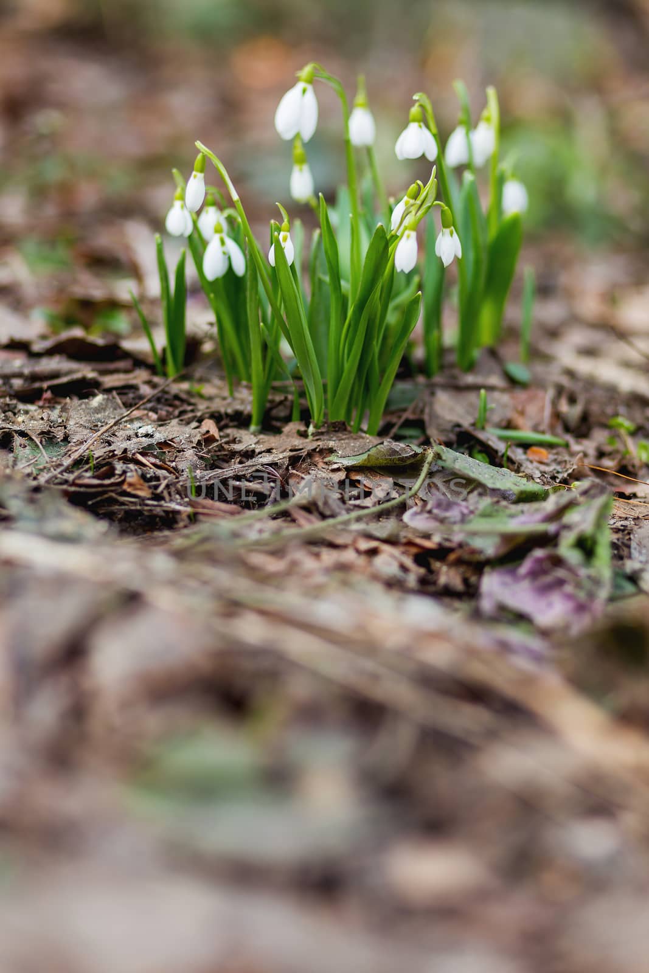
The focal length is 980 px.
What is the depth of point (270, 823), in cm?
24.4
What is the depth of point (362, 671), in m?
0.268
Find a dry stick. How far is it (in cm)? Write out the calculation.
Location: (342, 518)
Endpoints: (238, 547), (427, 475)
Apparent size = √((427 − 238)² + (547 − 475)²) = 202 px
Actual size ≈ 6.7 cm
Depth = focal length × actual size ÷ apparent size = 980 × 6.7 ÷ 202 = 32.5 cm
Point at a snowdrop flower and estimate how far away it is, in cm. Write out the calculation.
Location: (298, 109)
Endpoints: (288, 140), (309, 64)
Apparent size = √((309 − 288)² + (140 − 64)²) = 79 px
Actual size ≈ 3.2 cm
Depth = focal length × actual size ÷ apparent size = 980 × 3.2 ÷ 79 = 39.7 cm
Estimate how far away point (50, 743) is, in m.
0.252
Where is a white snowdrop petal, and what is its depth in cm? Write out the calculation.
Location: (308, 112)
Endpoints: (308, 85), (308, 141)
Apparent size = 141 − 85 = 56 px
Actual size ≈ 2.3 cm
Depth = focal length × actual size ÷ apparent size = 980 × 2.3 ÷ 56 = 40.2 cm
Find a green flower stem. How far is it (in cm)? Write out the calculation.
Location: (446, 191)
Endpoints: (426, 95), (465, 370)
Apparent size = √((465 − 426)² + (370 − 95)²) = 278 px
Actual size ≈ 12.8 cm
Depth = focal length × actual size ÷ apparent size = 980 × 12.8 ÷ 278 = 45.1 cm
